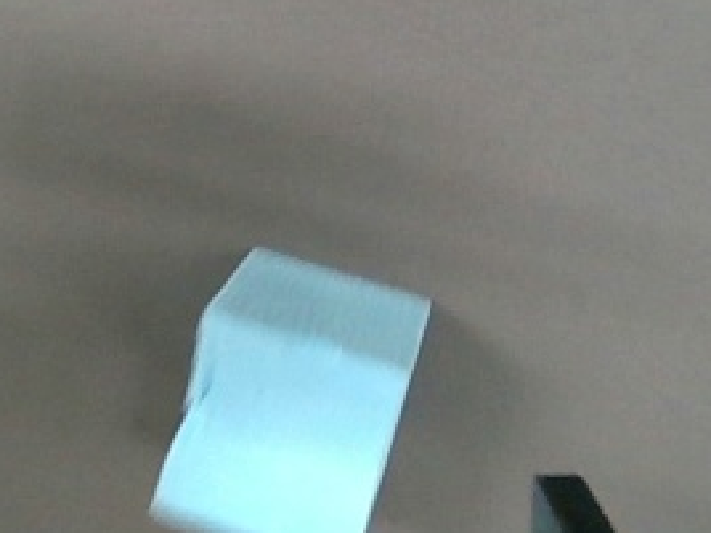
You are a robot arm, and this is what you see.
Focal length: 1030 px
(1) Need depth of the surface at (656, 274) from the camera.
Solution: Around 12.4 inches.
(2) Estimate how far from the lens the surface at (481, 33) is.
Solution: Roughly 11.8 inches from the viewpoint.
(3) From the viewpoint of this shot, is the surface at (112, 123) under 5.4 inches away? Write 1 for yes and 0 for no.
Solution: 0
